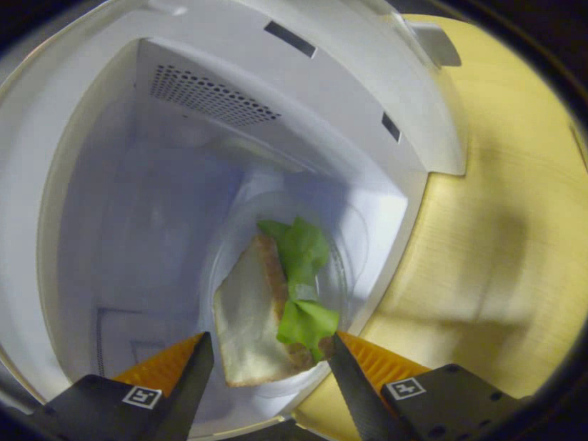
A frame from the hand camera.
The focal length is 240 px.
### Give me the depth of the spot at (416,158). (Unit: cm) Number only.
15.5

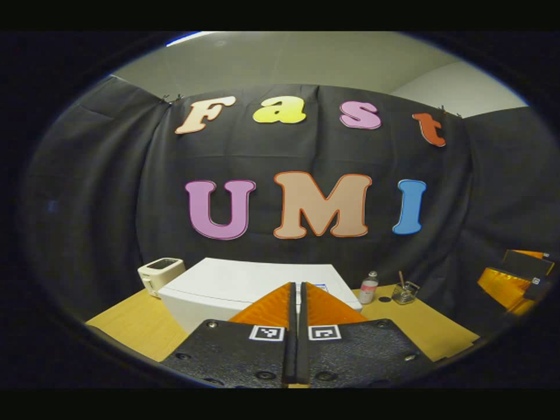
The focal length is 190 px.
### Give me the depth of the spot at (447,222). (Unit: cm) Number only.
51.5

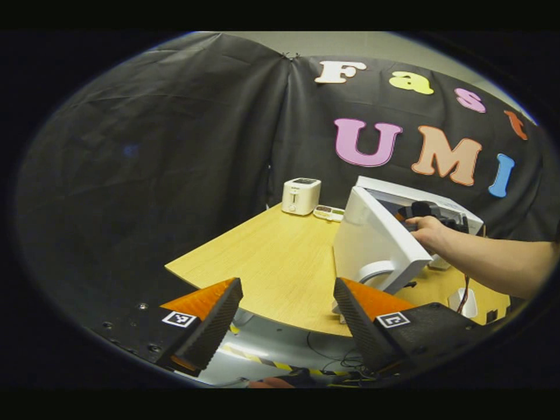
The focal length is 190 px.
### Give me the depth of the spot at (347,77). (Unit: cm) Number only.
63.7

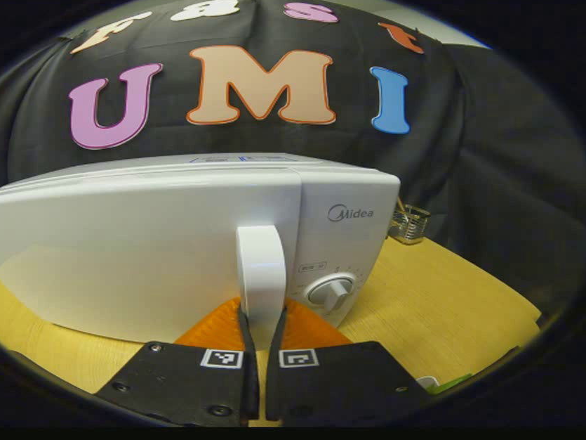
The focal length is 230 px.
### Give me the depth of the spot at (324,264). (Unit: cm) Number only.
14.3

